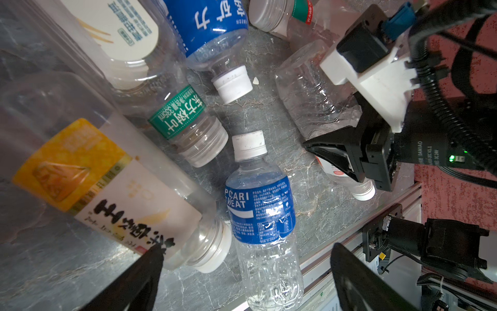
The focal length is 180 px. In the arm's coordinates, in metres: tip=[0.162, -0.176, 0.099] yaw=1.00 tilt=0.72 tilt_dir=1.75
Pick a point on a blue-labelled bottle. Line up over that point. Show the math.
Blue-labelled bottle: pixel (257, 192)
Going straight down, the gripper lands at: (214, 228)
Offset right in the picture ≈ 0.036 m
Offset up in the picture ≈ 0.022 m
Picture right, in the arm's axes = (cos(yaw), sin(yaw)) = (cos(1.00), sin(1.00)) = (0.540, 0.841)
Picture up, in the arm's axes = (-sin(yaw), cos(yaw)) = (-0.841, 0.540)
Move = offset right * picture right + offset up * picture up = 0.036 * (0.540, 0.841) + 0.022 * (-0.841, 0.540) = (0.001, 0.042) m
New position = tip + move = (0.162, -0.176) + (0.001, 0.042) = (0.163, -0.134) m
Length of the move = sqrt(0.001^2 + 0.042^2) = 0.042 m
Lined up to begin with (within 0.02 m)? 0.042 >= 0.02, so no
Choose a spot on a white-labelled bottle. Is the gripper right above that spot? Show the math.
White-labelled bottle: pixel (78, 157)
Going straight down, the gripper lands at: (214, 228)
Offset right in the picture ≈ -0.072 m
Offset up in the picture ≈ 0.050 m
Picture right, in the arm's axes = (cos(yaw), sin(yaw)) = (cos(1.00), sin(1.00)) = (0.540, 0.841)
Picture up, in the arm's axes = (-sin(yaw), cos(yaw)) = (-0.841, 0.540)
Move = offset right * picture right + offset up * picture up = -0.072 * (0.540, 0.841) + 0.050 * (-0.841, 0.540) = (-0.081, -0.034) m
New position = tip + move = (0.162, -0.176) + (-0.081, -0.034) = (0.081, -0.210) m
Length of the move = sqrt((-0.081)^2 + (-0.034)^2) = 0.088 m
Lined up (within 0.02 m)? 0.088 >= 0.02, so no
